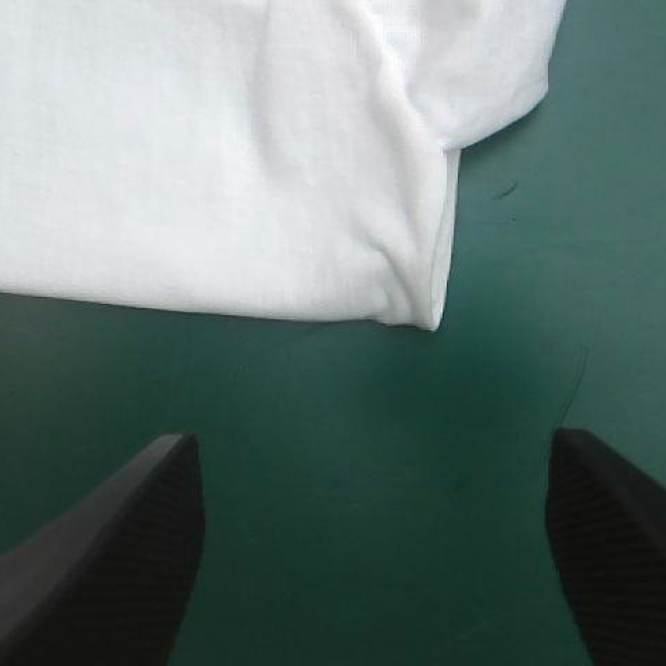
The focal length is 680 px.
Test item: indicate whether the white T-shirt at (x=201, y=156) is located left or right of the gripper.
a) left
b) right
a
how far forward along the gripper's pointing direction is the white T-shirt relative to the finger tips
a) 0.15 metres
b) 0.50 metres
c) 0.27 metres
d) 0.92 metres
a
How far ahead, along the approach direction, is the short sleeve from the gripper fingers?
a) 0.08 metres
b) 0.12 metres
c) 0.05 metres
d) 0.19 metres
b
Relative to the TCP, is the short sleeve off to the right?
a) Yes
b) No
a
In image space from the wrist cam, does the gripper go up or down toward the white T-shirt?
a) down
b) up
b
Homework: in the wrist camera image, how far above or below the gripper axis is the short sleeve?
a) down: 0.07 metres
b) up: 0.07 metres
b
